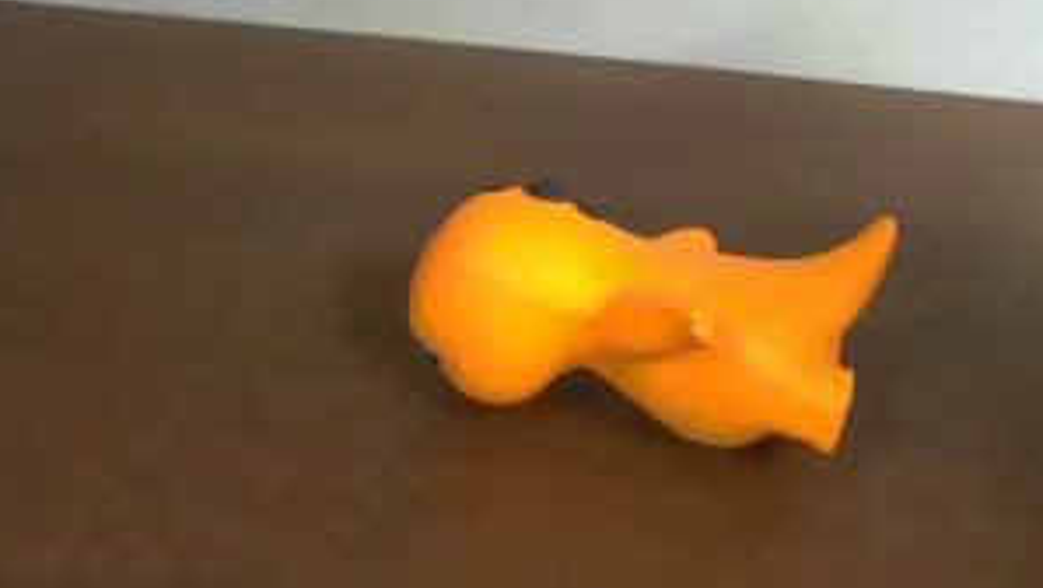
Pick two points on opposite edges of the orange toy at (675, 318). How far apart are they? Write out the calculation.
Actual size ~ 12.8 cm
Edges: (415, 292), (843, 336)
Apparent size = sqrt((843 - 415)**2 + (336 - 292)**2) = 430 px
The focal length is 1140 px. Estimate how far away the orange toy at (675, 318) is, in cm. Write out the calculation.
Distance = focal length * actual size / apparent size = 1140 * 12.8 / 430 = 33.9 cm
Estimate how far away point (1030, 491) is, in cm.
35.8
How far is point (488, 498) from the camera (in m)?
0.335
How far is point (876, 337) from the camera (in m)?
0.423
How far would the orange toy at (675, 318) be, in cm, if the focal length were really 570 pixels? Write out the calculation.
Distance = focal length * actual size / apparent size = 570 * 12.8 / 430 = 17.0 cm
